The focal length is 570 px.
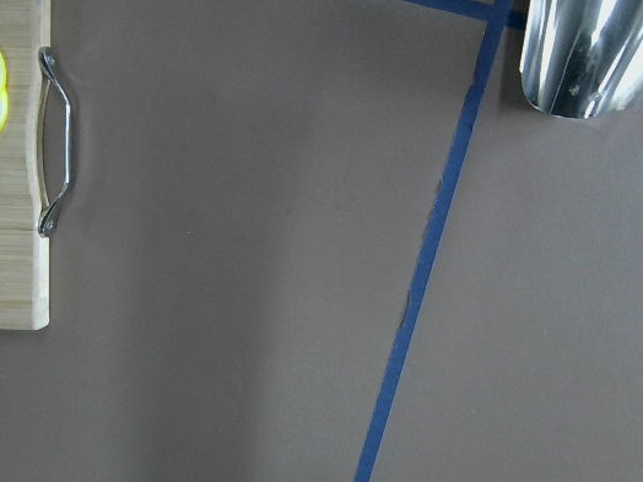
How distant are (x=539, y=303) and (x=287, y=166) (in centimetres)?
18.3

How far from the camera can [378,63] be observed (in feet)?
1.168

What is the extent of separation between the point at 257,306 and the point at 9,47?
0.737 feet

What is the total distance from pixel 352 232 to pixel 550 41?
162 millimetres

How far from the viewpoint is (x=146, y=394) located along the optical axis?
0.376m

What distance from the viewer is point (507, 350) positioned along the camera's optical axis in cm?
37.1

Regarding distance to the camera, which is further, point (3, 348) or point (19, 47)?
point (3, 348)

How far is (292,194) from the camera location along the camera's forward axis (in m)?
0.364

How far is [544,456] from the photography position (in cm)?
37.6

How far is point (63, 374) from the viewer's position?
14.75 inches

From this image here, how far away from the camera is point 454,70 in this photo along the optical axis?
1.168 ft

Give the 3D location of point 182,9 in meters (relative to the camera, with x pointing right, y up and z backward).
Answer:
(-0.088, 0.147, -0.354)

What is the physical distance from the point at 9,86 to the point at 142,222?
116 millimetres

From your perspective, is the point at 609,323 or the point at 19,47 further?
the point at 609,323

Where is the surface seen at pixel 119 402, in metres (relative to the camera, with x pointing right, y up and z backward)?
(-0.136, -0.109, -0.376)

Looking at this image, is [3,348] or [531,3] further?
[3,348]

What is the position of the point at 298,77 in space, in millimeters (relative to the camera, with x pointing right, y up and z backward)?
(-14, 103, -357)

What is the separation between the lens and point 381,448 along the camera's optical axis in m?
0.377

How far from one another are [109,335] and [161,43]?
0.634 ft

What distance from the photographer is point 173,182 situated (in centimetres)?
36.4

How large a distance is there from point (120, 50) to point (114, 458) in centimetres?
27.0
